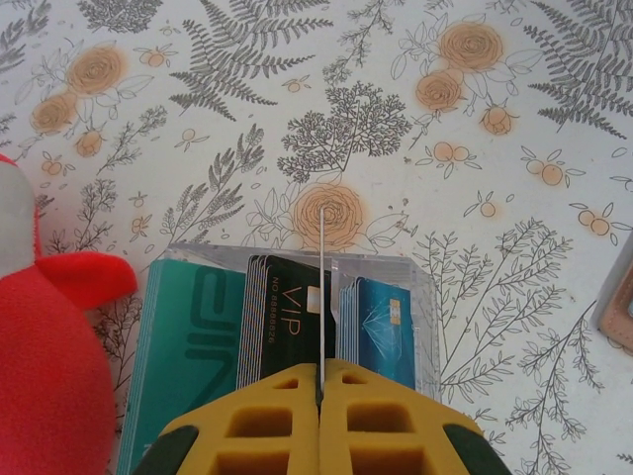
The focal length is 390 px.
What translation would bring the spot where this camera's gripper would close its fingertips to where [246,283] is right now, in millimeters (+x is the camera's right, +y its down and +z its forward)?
(-27, -17, 56)

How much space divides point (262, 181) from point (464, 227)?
11.8 centimetres

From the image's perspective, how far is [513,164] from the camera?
0.730 ft

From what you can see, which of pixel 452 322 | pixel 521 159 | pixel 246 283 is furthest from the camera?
pixel 521 159

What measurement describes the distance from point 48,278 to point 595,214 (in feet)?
0.933

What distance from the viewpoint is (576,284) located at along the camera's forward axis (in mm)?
200

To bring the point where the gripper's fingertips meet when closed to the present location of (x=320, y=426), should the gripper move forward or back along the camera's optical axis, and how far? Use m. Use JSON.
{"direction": "back", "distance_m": 0.030}

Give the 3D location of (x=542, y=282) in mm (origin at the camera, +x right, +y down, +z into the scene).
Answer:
(120, 23, 202)

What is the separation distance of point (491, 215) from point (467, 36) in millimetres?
125

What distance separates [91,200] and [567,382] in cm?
27.9

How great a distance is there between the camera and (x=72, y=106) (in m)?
0.259

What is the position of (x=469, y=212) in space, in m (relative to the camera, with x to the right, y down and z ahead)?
(0.087, -0.014, 0.216)

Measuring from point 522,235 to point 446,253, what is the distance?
0.043 m

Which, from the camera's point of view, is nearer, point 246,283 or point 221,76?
point 246,283

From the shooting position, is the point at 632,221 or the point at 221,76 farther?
the point at 221,76

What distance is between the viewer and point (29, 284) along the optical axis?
172mm

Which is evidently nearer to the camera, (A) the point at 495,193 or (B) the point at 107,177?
(A) the point at 495,193

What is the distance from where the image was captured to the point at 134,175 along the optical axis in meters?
0.239

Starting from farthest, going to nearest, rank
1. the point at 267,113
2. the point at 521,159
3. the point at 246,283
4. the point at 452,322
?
1. the point at 267,113
2. the point at 521,159
3. the point at 452,322
4. the point at 246,283

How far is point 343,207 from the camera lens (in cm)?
22.3

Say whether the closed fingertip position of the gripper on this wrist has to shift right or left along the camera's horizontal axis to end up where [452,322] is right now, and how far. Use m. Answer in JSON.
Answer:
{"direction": "right", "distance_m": 0.070}

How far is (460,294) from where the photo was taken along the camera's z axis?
20.3 cm

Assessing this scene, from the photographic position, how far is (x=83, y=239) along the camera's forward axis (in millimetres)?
229

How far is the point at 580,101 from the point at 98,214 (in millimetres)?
298

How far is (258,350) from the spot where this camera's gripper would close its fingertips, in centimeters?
5.3

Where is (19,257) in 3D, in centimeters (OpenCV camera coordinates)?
(-13.3, 0.9, 17.5)

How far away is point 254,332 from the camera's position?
14.3 cm
